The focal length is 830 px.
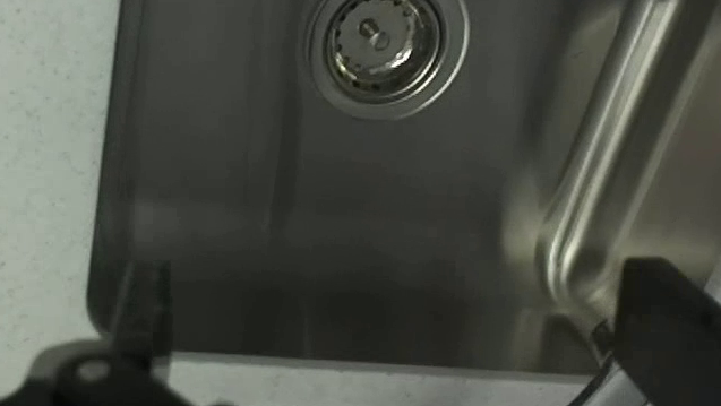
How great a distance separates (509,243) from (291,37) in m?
0.244

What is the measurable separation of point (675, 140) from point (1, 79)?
449 millimetres

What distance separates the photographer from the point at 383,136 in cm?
61.8

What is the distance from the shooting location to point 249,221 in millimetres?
615

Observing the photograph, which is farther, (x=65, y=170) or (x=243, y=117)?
(x=243, y=117)

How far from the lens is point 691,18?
0.581 metres

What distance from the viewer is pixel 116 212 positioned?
0.573 meters

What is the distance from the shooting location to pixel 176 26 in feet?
1.712

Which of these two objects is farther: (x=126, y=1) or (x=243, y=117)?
(x=243, y=117)

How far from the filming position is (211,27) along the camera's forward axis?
534 millimetres

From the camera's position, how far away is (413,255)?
659 millimetres

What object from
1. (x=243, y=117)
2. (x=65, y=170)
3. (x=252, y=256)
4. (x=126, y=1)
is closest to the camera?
(x=126, y=1)

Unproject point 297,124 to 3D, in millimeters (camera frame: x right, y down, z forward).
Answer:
(-46, -56, 595)

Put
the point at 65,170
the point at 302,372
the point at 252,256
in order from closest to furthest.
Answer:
the point at 65,170 < the point at 302,372 < the point at 252,256

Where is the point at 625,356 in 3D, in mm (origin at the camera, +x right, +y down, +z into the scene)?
(49, 29, 168)

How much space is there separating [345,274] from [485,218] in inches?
4.54

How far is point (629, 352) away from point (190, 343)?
37.6 cm

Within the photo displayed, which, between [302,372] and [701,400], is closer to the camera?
[701,400]

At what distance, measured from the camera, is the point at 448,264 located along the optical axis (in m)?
0.667

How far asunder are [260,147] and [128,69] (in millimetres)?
118

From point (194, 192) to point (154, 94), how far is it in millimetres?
84

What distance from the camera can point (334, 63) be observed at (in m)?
0.594

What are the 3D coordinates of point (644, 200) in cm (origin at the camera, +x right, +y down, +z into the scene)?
(20.0, -0.2, 63.6)
